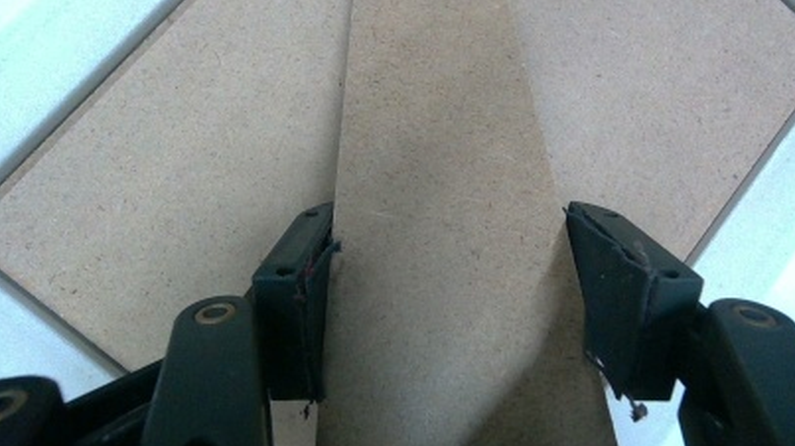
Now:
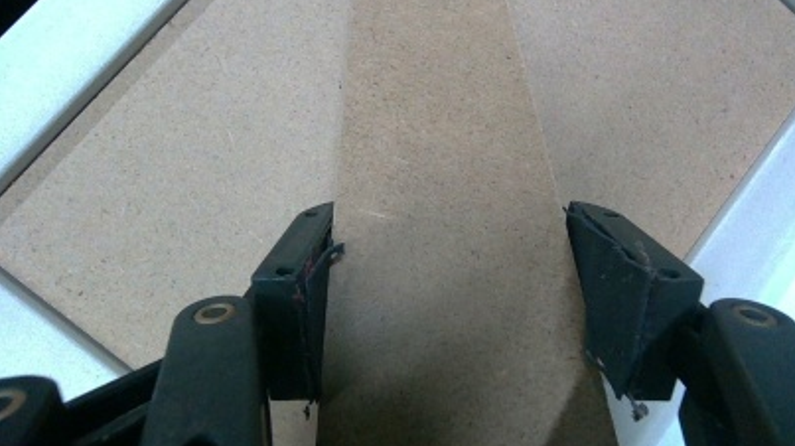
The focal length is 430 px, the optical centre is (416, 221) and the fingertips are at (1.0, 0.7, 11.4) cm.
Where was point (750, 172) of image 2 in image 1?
[753, 172]
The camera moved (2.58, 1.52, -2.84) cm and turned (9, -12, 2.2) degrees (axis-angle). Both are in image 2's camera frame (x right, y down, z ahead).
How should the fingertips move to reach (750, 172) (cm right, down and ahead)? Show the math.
In image 1: (753, 172)
Lens distortion: small
With the camera's turn undone = (753, 172) rotated by (-9, 12, -2.2) degrees = (924, 219)
Disparity in x = 924 − 750 = 174 px
Pixels from centre = 924 − 416 = 508 px
Depth = (focal length × move right − pixels from centre × move ahead) ÷ disparity = (430 × 2.58 − 508 × (-2.84)) ÷ 174 = (1109.4 − (-1442.72)) ÷ 174 = 2552.12 ÷ 174 = 14.7 cm
Right of the camera ≈ 11.6 cm
Down from the camera ≈ -1.7 cm
From the fingertips = (right, down, depth) − fingertips = (11.6, -1.7, 14.7) − (1.0, 0.7, 11.4) = (10.6, -2.4, 3.3) cm
Would the fingertips close on that exact spot? no
